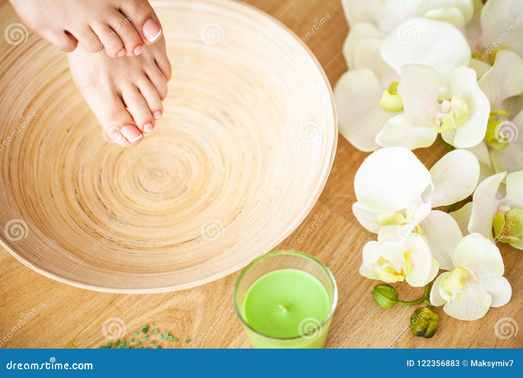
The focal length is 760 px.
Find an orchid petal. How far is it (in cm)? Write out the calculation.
Pixel: (426, 46)
Endpoints: (383, 43), (470, 51)
Size in the image = sqrt((470 - 383)^2 + (51 - 43)^2) = 87 px
Physical size ≈ 6.8 cm
Distance from the camera = focal length * physical size / size in the image = 760 * 6.8 / 87 = 59.4 cm
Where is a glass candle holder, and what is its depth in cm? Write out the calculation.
Pixel: (286, 300)
Endpoints: (235, 286), (333, 313)
Size in the image = sqrt((333 - 235)^2 + (313 - 286)^2) = 102 px
Physical size ≈ 7.2 cm
Distance from the camera = focal length * physical size / size in the image = 760 * 7.2 / 102 = 53.6 cm
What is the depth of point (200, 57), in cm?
65.5
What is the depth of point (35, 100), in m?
0.63
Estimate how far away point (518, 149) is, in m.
0.58
